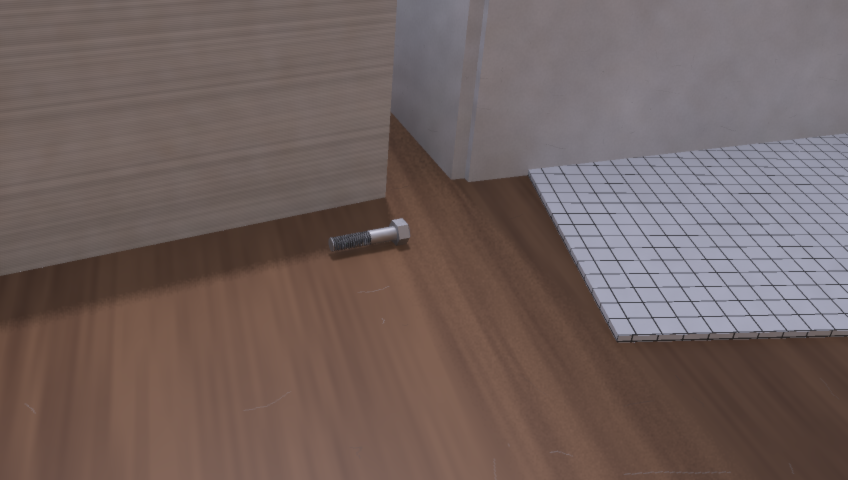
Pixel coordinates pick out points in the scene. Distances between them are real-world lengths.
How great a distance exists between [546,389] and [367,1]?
137mm

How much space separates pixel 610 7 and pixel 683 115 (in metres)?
0.07

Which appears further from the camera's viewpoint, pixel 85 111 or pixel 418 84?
pixel 418 84

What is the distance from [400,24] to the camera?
0.36 metres

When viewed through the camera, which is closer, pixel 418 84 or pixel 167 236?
pixel 167 236

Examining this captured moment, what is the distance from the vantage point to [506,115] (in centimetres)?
32.0

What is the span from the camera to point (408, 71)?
35.8cm

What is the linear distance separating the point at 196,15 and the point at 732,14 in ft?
0.71

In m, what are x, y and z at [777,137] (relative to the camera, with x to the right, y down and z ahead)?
(0.164, -0.047, 0.383)

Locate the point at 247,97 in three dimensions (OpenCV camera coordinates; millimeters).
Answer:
(-56, -46, 264)

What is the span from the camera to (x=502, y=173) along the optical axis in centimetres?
33.3

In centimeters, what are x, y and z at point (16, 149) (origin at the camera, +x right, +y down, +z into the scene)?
(-11.6, -2.6, 23.5)

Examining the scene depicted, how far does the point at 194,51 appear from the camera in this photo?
0.814 feet

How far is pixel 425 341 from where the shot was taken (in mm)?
240

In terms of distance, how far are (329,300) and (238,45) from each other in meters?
0.08

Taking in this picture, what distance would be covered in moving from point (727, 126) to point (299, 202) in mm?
197

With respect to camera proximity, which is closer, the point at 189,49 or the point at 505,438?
the point at 505,438

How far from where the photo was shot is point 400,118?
0.37 metres

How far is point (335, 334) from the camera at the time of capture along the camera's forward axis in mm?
239

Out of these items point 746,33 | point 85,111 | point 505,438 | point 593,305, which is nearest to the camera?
point 505,438

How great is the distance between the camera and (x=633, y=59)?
1.079 feet

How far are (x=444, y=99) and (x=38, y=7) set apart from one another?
0.15 meters

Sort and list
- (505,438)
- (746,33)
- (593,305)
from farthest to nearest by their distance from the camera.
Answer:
(746,33), (593,305), (505,438)
